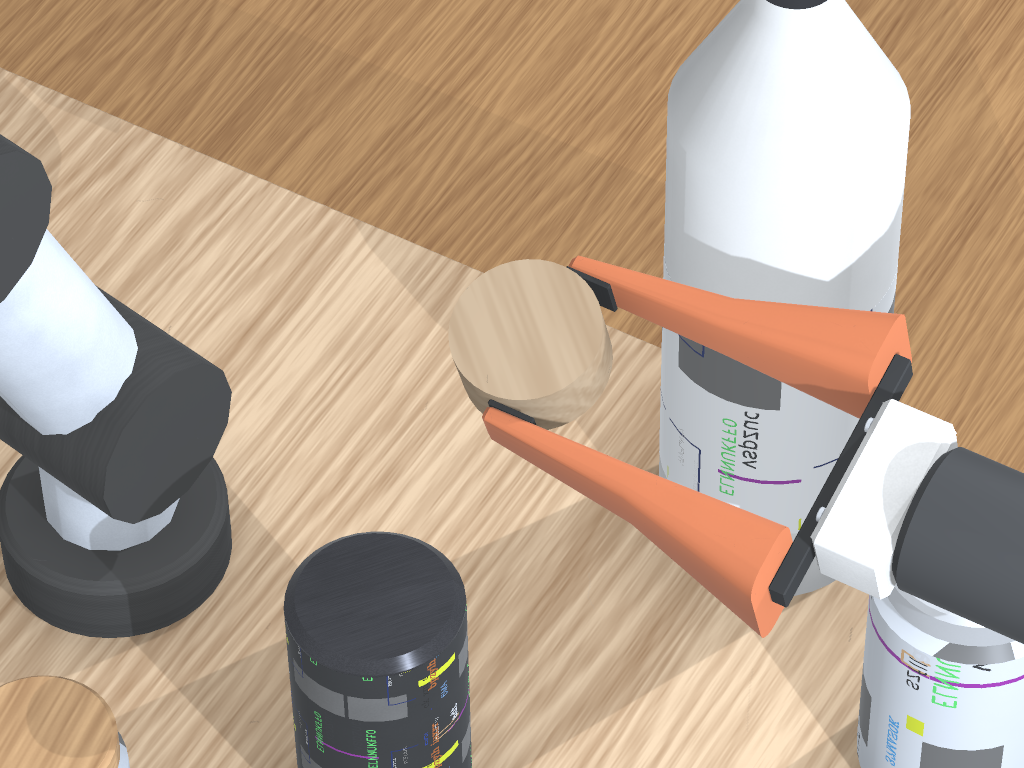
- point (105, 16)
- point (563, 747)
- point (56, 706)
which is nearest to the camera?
point (56, 706)

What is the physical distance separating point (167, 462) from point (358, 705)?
0.481 ft

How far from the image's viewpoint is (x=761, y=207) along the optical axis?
1.477 metres

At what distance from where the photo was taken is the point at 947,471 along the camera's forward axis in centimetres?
129.1

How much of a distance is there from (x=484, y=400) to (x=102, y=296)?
0.242 m

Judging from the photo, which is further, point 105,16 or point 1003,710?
point 105,16

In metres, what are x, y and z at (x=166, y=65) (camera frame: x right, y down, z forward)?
(-0.225, -0.208, 2.700)

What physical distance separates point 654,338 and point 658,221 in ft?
0.323

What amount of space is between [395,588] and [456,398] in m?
0.231

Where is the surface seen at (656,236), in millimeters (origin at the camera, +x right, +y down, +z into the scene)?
(91, -92, 2595)

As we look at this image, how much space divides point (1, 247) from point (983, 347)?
1223 mm

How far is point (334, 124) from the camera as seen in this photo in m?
2.663

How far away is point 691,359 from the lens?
1560 millimetres

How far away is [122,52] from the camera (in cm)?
270.8

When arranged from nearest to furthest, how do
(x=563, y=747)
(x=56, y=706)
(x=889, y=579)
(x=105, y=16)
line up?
(x=889, y=579)
(x=56, y=706)
(x=563, y=747)
(x=105, y=16)

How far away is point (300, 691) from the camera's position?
150.7 centimetres

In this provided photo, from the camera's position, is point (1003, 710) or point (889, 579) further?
point (1003, 710)

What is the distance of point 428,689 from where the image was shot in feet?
4.892

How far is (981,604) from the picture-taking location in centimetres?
128.5

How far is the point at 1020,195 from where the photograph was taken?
261.4 centimetres

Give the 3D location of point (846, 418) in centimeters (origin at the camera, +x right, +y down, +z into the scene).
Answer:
(12.7, 1.3, 157.4)

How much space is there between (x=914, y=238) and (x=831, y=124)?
113.7 cm
